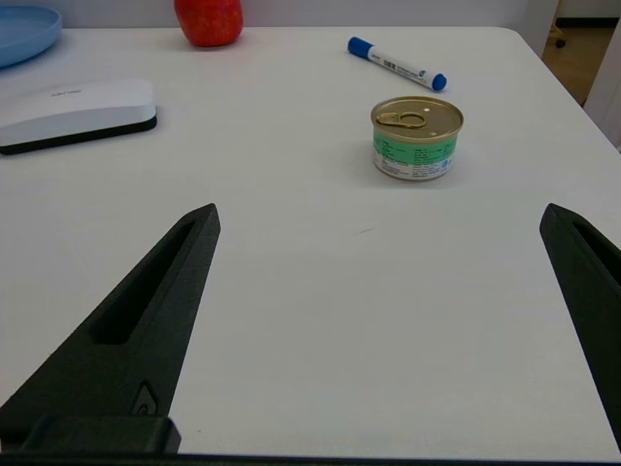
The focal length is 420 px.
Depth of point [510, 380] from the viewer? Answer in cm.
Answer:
It's roughly 22.4 centimetres from the lens.
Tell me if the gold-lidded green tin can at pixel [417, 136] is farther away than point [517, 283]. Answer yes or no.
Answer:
yes
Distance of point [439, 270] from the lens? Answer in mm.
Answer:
It's about 283 millimetres away.
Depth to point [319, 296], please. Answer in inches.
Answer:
Close to 10.6 inches.
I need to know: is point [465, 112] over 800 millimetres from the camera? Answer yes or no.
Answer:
no
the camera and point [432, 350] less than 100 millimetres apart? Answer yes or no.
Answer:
no
